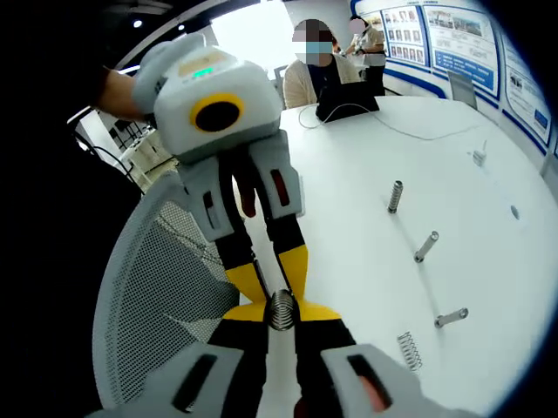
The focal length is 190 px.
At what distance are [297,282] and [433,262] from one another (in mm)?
207

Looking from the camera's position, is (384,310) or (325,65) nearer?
(384,310)

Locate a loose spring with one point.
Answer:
(407, 351)

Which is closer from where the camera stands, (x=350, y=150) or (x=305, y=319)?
(x=305, y=319)

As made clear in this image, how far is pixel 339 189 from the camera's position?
312 mm

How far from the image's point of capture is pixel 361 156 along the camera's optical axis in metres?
0.36

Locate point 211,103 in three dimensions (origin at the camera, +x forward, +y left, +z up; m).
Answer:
(0.066, 0.032, 0.050)

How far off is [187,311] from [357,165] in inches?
15.41

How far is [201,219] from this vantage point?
11.6cm

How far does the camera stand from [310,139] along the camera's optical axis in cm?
44.8

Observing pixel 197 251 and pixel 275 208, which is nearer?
pixel 275 208

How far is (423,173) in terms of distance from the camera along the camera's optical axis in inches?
11.01

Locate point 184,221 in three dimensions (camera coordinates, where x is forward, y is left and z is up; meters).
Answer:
(0.253, 0.151, -0.009)

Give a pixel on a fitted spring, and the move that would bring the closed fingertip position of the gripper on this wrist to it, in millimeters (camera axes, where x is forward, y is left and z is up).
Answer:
(394,198), offset (104, -158, 86)

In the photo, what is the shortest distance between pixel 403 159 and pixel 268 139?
0.34m

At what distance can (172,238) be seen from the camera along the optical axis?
0.746ft

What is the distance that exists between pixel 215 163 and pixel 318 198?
221 mm

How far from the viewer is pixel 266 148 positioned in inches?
4.77

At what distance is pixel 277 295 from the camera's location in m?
0.12
